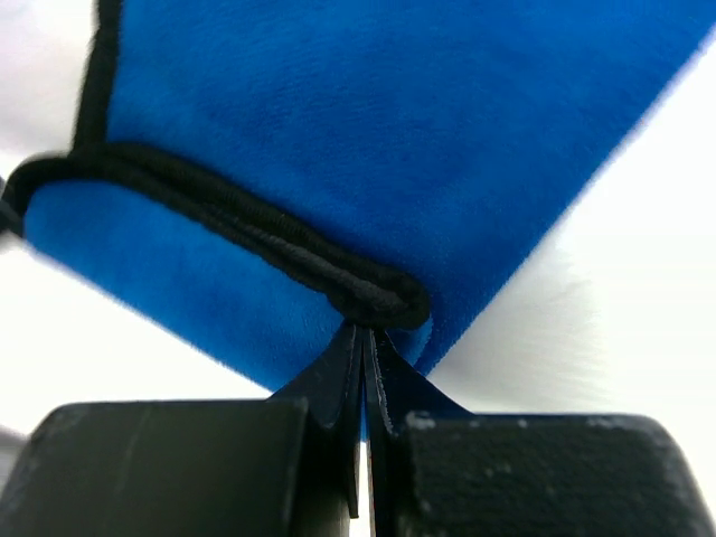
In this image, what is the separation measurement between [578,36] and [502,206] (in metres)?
0.043

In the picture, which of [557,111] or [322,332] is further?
[322,332]

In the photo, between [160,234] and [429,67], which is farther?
[160,234]

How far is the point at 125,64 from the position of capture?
0.138 meters

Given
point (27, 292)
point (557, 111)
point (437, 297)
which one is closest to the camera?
point (557, 111)

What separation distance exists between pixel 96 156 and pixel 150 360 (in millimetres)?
96

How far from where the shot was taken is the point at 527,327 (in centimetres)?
13.7

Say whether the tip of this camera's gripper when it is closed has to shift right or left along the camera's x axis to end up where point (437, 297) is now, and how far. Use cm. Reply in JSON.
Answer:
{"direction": "right", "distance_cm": 2.3}

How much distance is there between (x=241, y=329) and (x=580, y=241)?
0.113m

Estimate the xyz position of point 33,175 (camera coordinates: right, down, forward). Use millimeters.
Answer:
(-110, -33, 144)

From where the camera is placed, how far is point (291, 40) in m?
0.120

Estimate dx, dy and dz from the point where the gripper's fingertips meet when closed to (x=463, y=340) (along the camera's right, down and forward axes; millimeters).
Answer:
(33, 4, -3)

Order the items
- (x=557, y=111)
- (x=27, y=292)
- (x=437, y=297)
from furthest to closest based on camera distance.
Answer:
(x=27, y=292) > (x=437, y=297) > (x=557, y=111)

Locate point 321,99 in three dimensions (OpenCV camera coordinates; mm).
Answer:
(-13, -50, 124)

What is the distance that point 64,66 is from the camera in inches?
5.90

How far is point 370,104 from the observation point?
0.121 meters

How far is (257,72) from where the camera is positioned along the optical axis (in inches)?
4.96

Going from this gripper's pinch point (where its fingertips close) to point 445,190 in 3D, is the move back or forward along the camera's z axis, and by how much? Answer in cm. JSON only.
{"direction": "back", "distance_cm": 2.5}

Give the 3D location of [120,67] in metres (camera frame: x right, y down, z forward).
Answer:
(-0.079, -0.066, 0.139)

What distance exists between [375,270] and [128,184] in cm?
8.7

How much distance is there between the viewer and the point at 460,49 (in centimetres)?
10.9

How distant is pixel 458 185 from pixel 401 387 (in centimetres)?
6.2

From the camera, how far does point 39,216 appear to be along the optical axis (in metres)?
0.148

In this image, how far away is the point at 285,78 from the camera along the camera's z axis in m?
0.124

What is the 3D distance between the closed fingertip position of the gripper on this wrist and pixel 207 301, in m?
0.056

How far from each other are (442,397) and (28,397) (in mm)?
264
